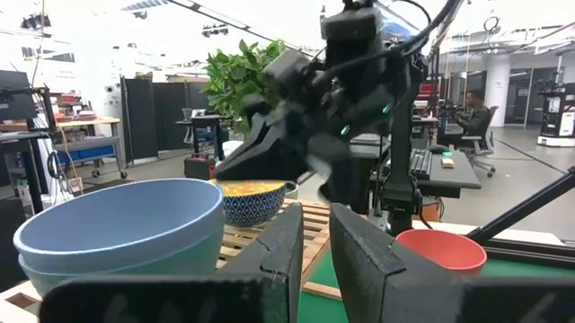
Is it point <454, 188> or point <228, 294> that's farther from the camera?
Point <454, 188>.
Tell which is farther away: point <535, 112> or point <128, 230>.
Point <535, 112>.
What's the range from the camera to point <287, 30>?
4818 millimeters.
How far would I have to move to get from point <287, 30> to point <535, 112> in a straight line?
4561 millimeters.
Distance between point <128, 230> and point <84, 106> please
5375 millimeters.
